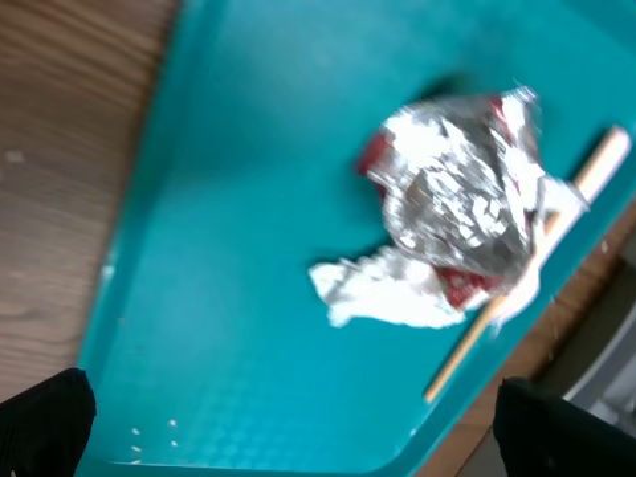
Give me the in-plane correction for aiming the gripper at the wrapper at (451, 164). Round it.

8 cm to the right, 1 cm up

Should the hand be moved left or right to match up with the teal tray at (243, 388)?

left

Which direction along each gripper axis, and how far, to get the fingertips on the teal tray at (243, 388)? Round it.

4 cm to the left, 16 cm down, 16 cm forward

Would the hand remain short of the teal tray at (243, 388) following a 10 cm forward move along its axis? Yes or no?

yes

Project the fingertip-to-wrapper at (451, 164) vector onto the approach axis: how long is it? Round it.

about 14 cm

